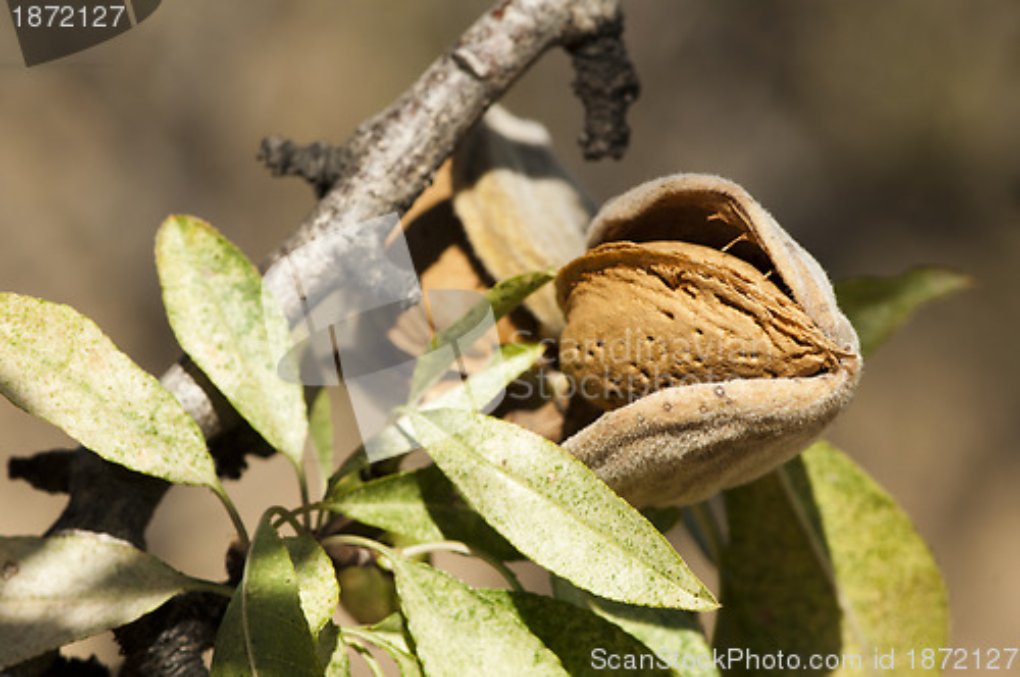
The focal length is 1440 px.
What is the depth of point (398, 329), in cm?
20.9
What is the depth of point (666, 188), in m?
0.178
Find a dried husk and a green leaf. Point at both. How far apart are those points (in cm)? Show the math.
Dried husk: at (725, 310), depth ≈ 17.3 cm
Green leaf: at (557, 510), depth ≈ 16.9 cm
Difference across the image ≈ 3.1 cm
Depth difference = 17.3 − 16.9 = 0.4 cm
Straight-line distance = √(difference across the image² + depth difference²) = √(3.1² + 0.4²) = 3.1 cm
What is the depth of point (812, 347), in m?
0.168
